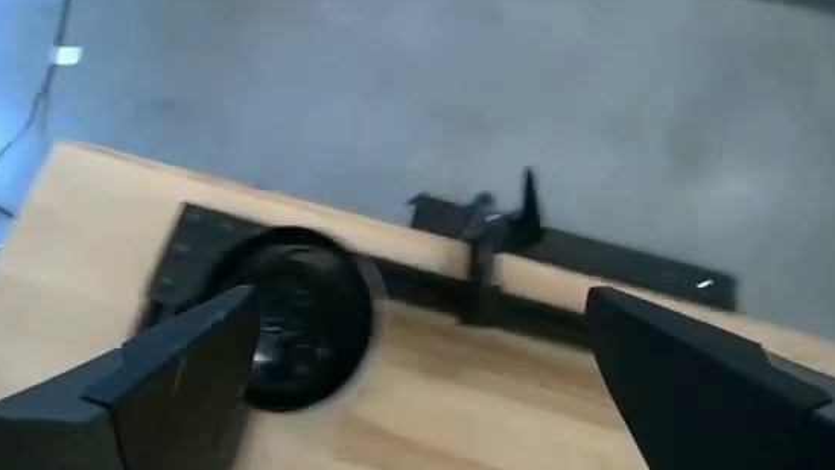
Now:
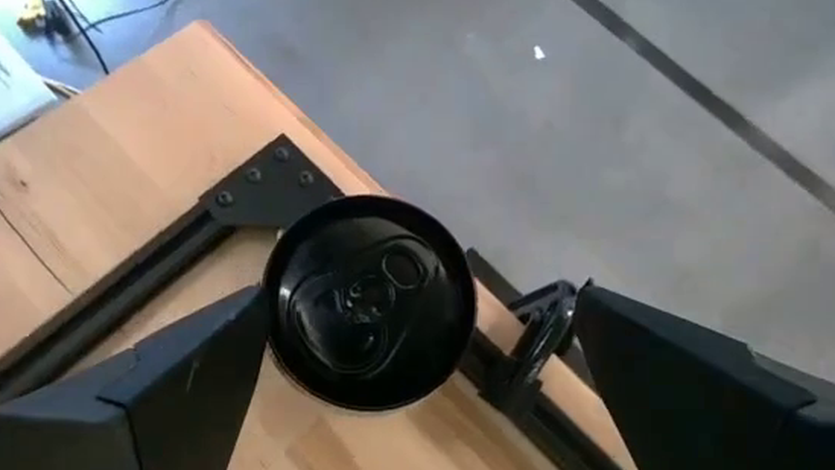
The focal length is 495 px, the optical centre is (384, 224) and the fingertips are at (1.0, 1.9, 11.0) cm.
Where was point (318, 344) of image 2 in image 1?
[272, 371]
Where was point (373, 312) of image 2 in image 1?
[294, 324]
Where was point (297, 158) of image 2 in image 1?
[209, 215]
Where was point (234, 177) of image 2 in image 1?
[166, 261]
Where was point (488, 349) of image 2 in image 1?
[446, 282]
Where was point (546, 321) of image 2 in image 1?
[482, 235]
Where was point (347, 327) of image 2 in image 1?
[283, 343]
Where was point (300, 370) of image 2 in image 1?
[275, 400]
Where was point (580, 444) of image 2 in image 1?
[560, 317]
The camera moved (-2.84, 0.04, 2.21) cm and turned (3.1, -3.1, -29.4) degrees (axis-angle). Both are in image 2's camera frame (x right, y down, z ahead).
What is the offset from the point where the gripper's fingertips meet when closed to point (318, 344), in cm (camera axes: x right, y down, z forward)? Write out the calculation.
Match in image 1: (272, 371)
Lens distortion: small
Without the rotation = (272, 371) rotated by (-3.1, 3.1, 29.4) degrees = (233, 329)
Disparity in x = 233 - 318 = -85 px
Pixels from centre = 233 - 384 = -151 px
Depth = (focal length · move right - pixels from centre · move ahead) / disparity = (495 · (-2.84) - (-151) · 2.21) / (-85) = (-1405.8 - (-333.71)) / (-85) = -1072.09 / (-85) = 12.6 cm
Right of the camera = (x - centre x) · depth / focal length = (318 - 384) · 12.6 / 495 = -1.7 cm
Down from the camera = (y - centre y) · depth / focal length = (344 - 224) · 12.6 / 495 = 3.1 cm
Offset = (right, down, depth) - fingertips = (-1.7, 3.1, 12.6) - (1.0, 1.9, 11.0) = (-2.7, 1.2, 1.6) cm
Between the fingers? maybe
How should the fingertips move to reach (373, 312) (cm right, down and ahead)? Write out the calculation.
Match in image 1: (294, 324)
Lens distortion: small
Without the rotation = (294, 324) rotated by (-3.1, 3.1, 29.4) degrees = (276, 299)
Disparity in x = 276 - 373 = -97 px
Pixels from centre = 276 - 384 = -108 px
Depth = (focal length · move right - pixels from centre · move ahead) / disparity = (495 · (-2.84) - (-108) · 2.21) / (-97) = (-1405.8 - (-238.68)) / (-97) = -1167.12 / (-97) = 12.0 cm
Right of the camera = (x - centre x) · depth / focal length = (373 - 384) · 12.0 / 495 = -0.3 cm
Down from the camera = (y - centre y) · depth / focal length = (312 - 224) · 12.0 / 495 = 2.1 cm
Offset = (right, down, depth) - fingertips = (-0.3, 2.1, 12.0) - (1.0, 1.9, 11.0) = (-1.3, 0.2, 1.0) cm
Between the fingers? maybe
